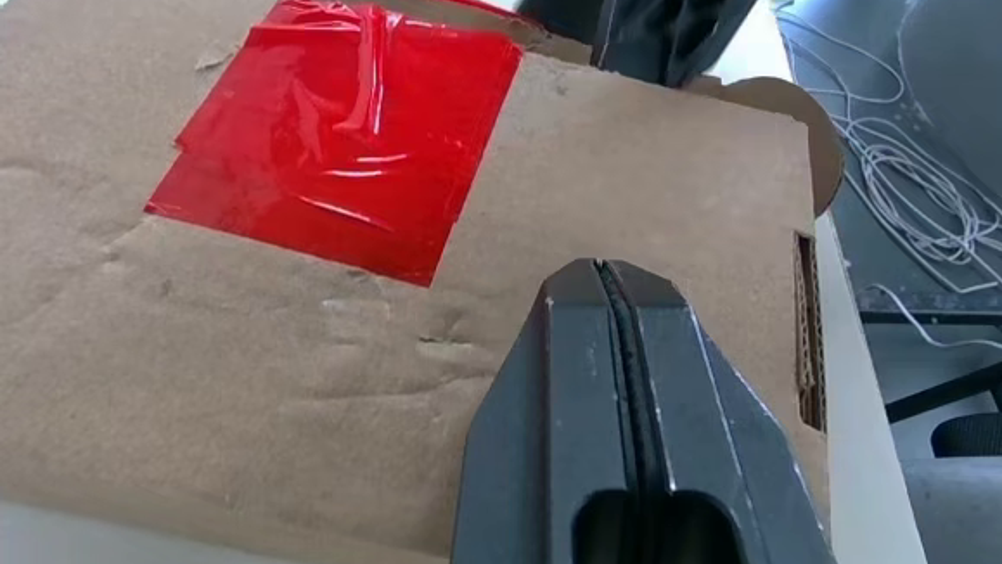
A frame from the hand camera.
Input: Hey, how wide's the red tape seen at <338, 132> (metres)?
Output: A grasp on the red tape seen at <338, 132> requires a jaw opening of about 0.050 metres.
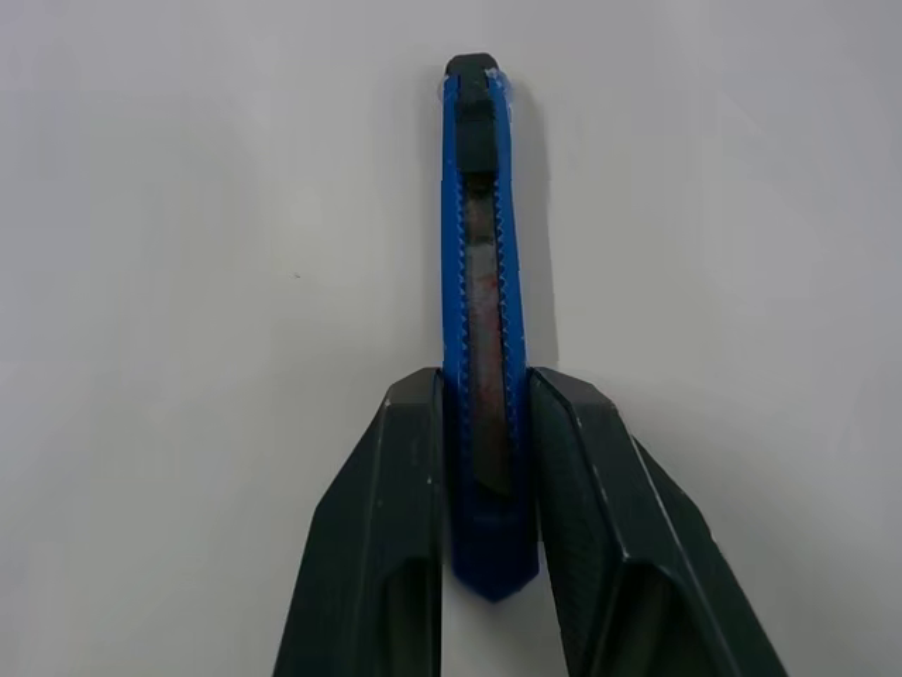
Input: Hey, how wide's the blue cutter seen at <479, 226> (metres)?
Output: A grasp on the blue cutter seen at <479, 226> requires a jaw opening of about 0.014 metres.
